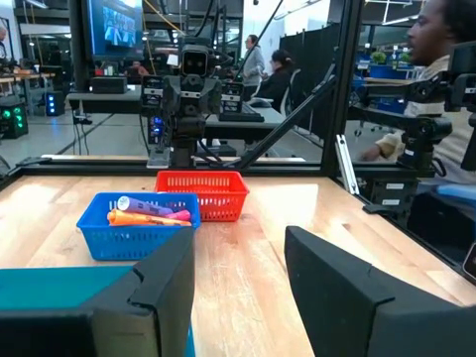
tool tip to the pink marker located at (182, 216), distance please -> 354 millimeters
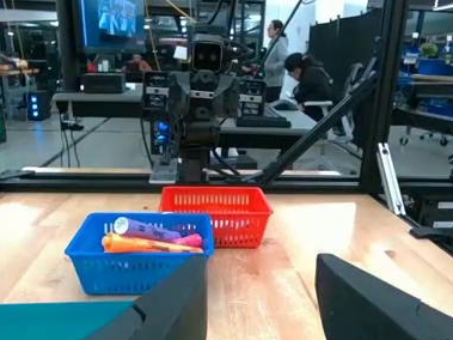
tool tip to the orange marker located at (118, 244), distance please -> 318 millimeters
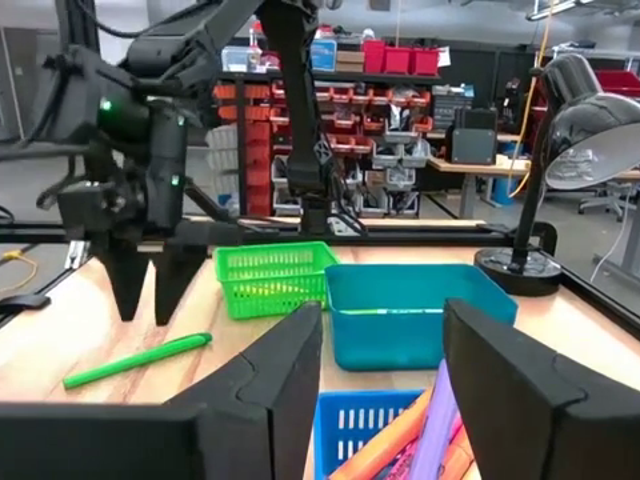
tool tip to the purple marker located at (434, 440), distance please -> 193 millimeters
